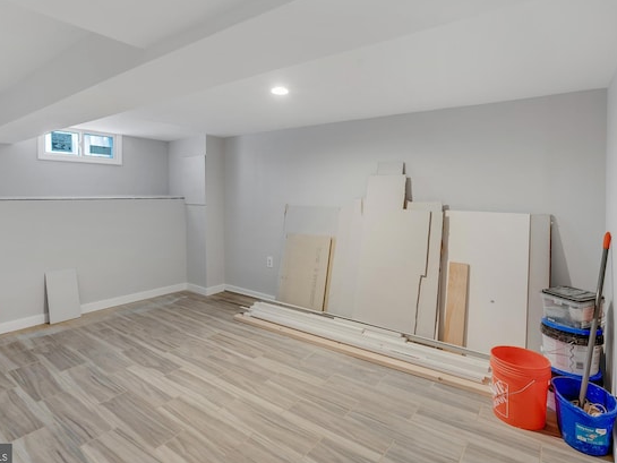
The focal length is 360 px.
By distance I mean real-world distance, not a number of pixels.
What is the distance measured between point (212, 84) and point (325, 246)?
94.2 inches

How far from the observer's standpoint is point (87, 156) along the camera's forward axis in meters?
4.55

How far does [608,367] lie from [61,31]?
3.83 m

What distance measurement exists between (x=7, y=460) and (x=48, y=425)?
29 centimetres

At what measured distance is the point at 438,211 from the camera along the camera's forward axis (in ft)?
11.0

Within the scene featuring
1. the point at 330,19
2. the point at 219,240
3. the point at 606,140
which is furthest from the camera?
the point at 219,240

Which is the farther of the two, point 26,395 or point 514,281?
point 514,281

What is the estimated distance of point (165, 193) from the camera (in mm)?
5422

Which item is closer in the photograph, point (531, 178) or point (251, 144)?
point (531, 178)

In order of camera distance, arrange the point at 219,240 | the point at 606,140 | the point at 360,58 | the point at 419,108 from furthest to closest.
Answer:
the point at 219,240, the point at 419,108, the point at 606,140, the point at 360,58

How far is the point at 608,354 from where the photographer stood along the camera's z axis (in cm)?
231

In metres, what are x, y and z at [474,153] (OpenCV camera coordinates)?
(1.47, -0.69, 3.20)

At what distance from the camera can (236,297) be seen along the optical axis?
15.9 ft

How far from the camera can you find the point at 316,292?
162 inches

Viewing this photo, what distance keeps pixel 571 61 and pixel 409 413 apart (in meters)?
2.39

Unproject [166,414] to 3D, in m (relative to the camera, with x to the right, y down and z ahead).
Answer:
(-0.91, 1.17, 2.25)

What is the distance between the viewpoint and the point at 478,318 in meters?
3.09

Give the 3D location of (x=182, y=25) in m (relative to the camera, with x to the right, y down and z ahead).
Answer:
(-0.57, -0.93, 1.59)

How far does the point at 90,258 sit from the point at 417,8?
4.32 meters

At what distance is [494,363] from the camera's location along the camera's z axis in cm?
232

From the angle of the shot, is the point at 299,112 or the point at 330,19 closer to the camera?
the point at 330,19

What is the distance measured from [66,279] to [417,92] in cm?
408

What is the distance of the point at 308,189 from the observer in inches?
168
